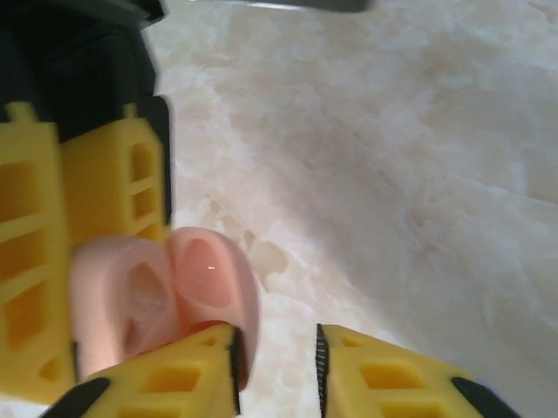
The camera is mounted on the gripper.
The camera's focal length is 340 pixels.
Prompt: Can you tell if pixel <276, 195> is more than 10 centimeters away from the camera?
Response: Yep.

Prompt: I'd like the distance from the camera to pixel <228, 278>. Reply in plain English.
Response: Judging by eye, pixel <228, 278> is 8.7 centimeters from the camera.

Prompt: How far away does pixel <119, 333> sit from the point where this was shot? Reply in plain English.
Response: Pixel <119, 333> is at a depth of 7.2 centimeters.

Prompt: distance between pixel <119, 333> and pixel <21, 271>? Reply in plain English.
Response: The estimated distance from pixel <21, 271> to pixel <119, 333> is 2.3 centimeters.

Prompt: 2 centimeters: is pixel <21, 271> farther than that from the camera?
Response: Yep.

